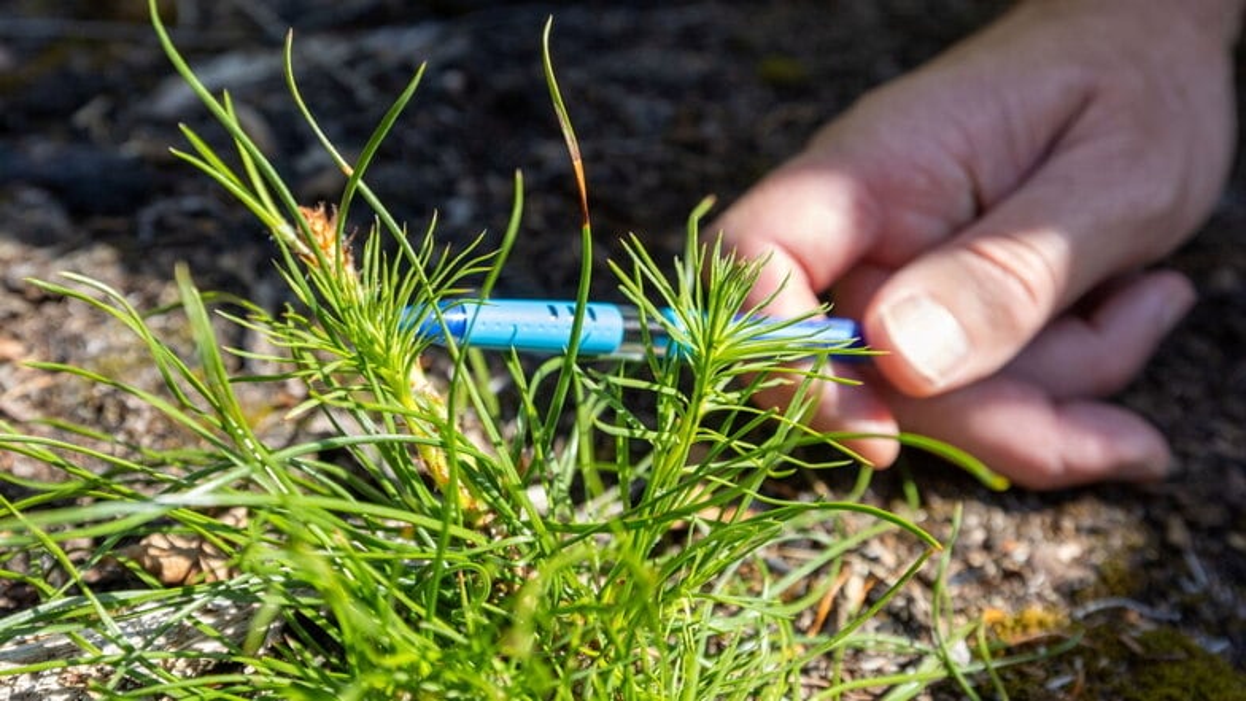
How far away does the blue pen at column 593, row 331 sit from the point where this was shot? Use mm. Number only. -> 349
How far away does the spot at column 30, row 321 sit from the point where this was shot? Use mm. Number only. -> 412
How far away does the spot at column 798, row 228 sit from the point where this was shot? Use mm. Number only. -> 433
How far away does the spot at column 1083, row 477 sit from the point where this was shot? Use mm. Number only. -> 420
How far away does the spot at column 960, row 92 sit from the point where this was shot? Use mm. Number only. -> 474
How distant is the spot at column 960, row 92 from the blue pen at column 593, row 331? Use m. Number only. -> 0.183
